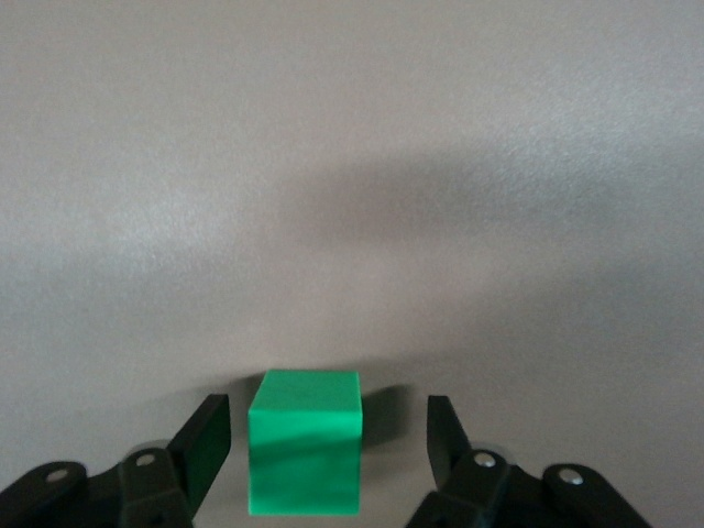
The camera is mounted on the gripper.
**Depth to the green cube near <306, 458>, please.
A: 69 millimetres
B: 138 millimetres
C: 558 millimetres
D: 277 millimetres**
B: 138 millimetres

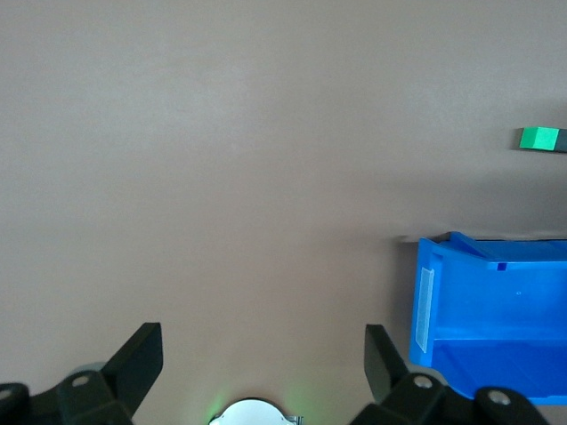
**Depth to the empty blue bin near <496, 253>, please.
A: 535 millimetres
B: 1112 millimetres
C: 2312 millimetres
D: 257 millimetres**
A: 535 millimetres

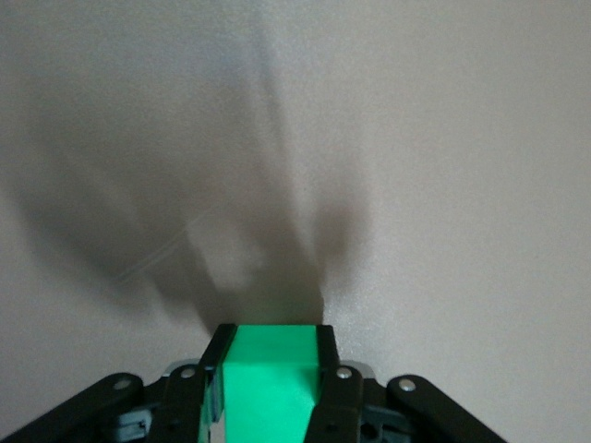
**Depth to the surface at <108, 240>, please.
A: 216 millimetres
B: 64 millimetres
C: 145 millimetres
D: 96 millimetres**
C: 145 millimetres

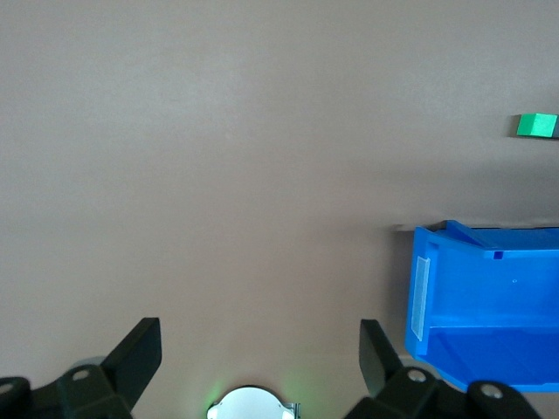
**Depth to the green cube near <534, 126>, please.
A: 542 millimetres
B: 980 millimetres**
A: 542 millimetres

